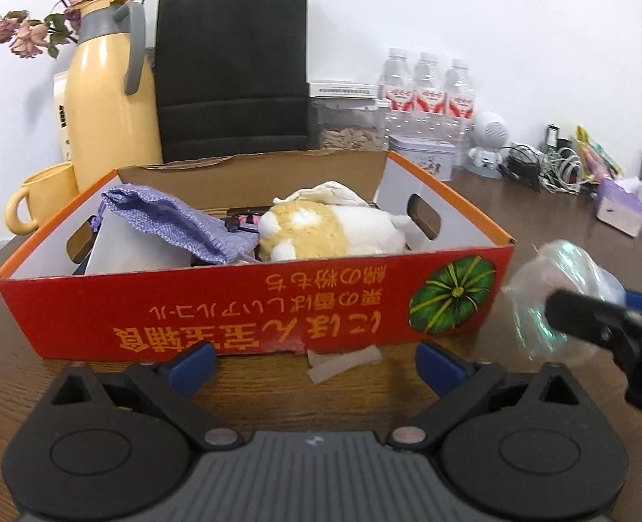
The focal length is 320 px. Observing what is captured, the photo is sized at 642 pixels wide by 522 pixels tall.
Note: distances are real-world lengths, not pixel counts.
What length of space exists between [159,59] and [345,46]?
1.087 feet

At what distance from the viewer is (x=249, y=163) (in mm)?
336

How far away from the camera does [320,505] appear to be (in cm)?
4.1

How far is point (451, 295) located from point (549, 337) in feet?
0.218

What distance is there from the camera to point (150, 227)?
0.504 ft

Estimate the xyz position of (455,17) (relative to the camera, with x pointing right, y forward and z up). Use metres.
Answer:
(0.269, 0.459, 0.482)

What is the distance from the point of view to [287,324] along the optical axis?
167 mm

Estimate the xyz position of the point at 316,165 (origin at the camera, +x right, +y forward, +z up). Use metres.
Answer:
(-0.005, 0.351, 0.107)

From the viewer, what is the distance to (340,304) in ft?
0.542

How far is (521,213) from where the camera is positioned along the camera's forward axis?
1.352ft

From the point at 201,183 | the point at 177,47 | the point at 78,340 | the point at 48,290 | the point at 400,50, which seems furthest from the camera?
the point at 400,50

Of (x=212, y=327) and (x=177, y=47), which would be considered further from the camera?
(x=177, y=47)

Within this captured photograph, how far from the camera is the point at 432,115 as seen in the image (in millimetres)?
524

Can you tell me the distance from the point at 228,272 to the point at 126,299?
2.27 inches

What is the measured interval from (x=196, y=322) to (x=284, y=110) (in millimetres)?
399

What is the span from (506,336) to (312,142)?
1.385 ft

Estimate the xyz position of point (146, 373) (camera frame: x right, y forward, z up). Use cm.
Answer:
(-5.2, 8.1, -3.3)

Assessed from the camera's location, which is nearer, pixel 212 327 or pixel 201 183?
pixel 212 327

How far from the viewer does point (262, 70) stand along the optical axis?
0.421m

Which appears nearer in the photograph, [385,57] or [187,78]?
[187,78]

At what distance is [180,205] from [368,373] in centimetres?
14.0

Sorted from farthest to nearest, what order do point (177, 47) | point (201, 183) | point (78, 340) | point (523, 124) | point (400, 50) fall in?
1. point (523, 124)
2. point (400, 50)
3. point (177, 47)
4. point (201, 183)
5. point (78, 340)

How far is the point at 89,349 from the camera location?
0.517 feet
